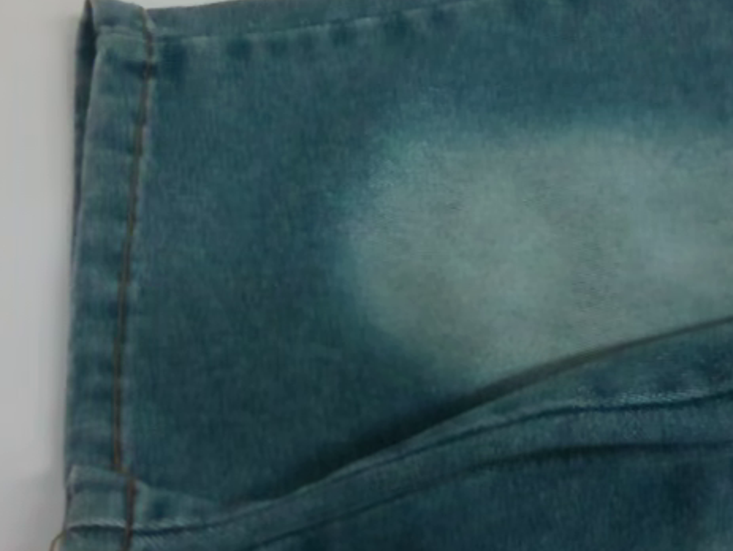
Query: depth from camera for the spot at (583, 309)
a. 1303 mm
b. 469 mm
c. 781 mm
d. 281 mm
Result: d
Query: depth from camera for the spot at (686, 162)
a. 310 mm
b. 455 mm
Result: a
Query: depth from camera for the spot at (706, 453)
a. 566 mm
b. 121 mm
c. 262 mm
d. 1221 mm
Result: c
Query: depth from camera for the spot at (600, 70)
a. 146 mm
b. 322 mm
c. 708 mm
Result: b
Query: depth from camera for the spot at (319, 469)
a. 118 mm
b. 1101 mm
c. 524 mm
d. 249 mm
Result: d
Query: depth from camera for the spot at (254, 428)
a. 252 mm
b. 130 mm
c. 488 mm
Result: a
